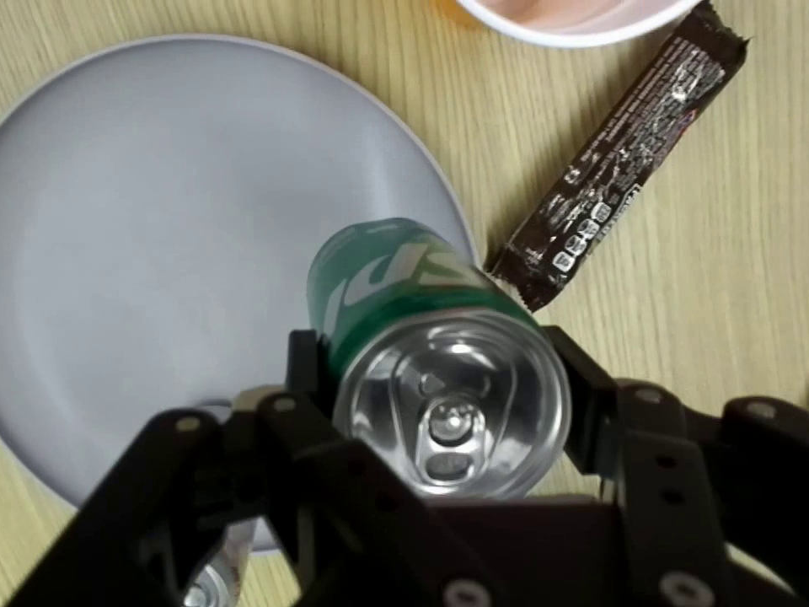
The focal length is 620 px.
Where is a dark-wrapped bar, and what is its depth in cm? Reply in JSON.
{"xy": [620, 159], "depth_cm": 25.5}
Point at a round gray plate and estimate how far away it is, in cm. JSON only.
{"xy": [173, 212], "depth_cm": 29.8}
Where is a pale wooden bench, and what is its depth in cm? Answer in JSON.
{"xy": [763, 252], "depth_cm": 29.0}
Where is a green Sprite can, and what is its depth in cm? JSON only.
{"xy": [438, 362], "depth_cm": 14.0}
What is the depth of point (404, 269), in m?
0.160
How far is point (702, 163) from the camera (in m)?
0.280
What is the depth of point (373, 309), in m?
0.146
